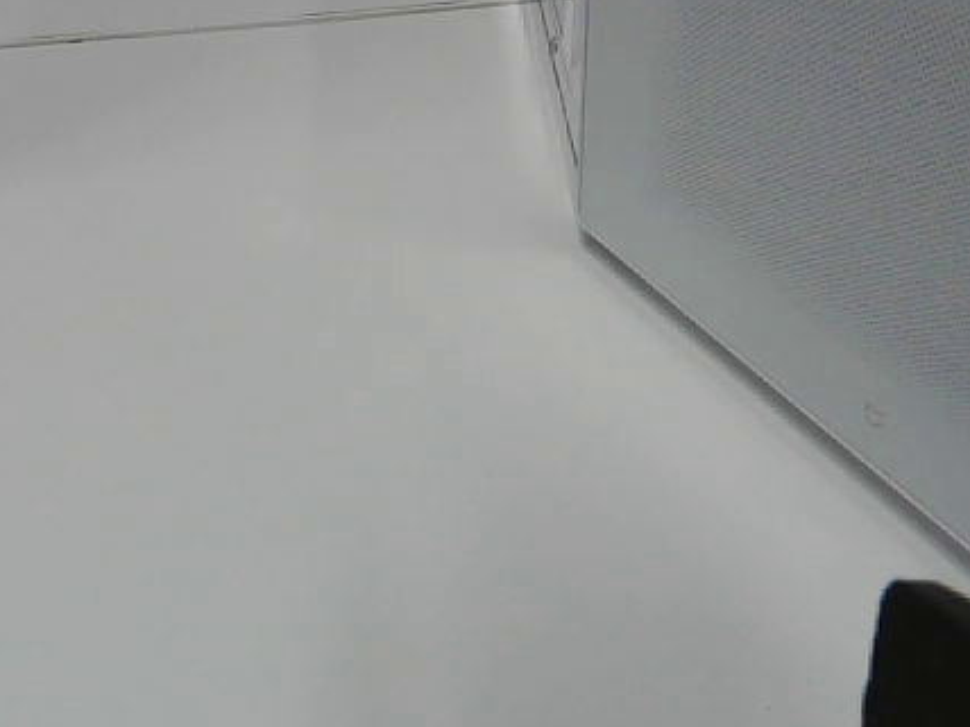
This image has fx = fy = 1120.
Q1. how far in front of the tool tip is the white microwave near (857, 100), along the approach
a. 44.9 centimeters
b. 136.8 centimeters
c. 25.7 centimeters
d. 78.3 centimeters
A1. c.

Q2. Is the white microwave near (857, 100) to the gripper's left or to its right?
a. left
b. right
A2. b.

